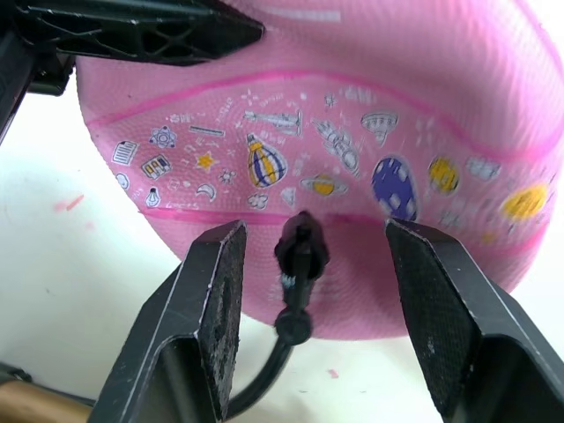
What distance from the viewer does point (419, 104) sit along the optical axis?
8.3 cm

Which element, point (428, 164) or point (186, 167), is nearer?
point (428, 164)

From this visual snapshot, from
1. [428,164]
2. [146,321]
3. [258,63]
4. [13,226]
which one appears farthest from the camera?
[13,226]

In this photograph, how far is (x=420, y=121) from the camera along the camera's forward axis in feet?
0.282

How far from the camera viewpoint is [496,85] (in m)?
0.068

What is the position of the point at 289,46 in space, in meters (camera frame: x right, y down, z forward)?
(0.003, -0.051, 0.108)

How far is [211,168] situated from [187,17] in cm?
5.9

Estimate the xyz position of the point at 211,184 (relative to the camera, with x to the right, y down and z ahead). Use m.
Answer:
(-0.030, -0.010, 0.146)

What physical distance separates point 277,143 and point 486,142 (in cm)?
7.5

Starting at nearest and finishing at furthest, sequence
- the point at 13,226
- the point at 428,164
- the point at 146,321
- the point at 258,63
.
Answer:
the point at 146,321 → the point at 428,164 → the point at 258,63 → the point at 13,226

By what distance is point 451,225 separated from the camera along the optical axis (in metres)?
0.090

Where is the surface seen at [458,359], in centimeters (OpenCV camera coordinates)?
(3.2, 2.7, 6.1)

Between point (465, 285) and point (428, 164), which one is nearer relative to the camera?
point (465, 285)

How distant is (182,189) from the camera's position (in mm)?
148

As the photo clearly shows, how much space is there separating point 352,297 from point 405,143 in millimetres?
56

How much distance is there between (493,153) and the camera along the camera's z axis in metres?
0.077

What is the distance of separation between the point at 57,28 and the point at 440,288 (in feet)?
0.416

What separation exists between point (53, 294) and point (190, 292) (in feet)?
0.713

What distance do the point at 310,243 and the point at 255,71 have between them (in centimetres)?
6.3

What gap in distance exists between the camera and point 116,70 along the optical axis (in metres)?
0.126

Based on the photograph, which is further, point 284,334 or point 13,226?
point 13,226

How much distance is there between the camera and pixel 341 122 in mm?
118

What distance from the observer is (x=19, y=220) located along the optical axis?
25.0 cm
